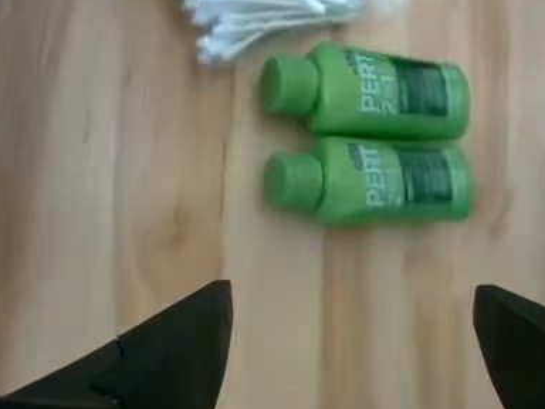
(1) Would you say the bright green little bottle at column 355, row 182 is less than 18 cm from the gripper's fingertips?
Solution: Yes
